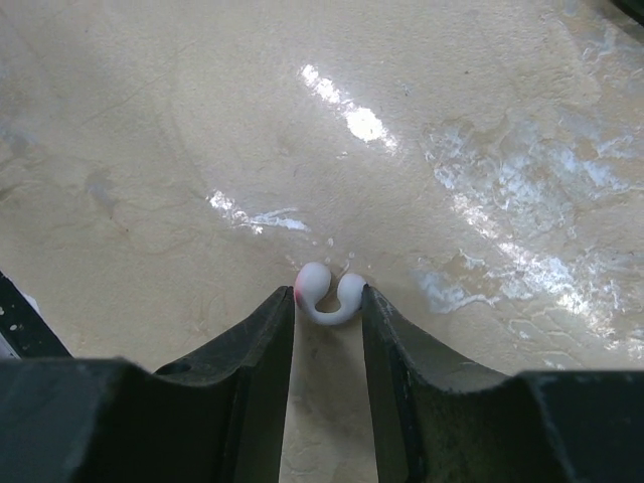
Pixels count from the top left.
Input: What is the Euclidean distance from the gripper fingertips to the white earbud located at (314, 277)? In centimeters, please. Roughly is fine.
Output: About 1 centimeter
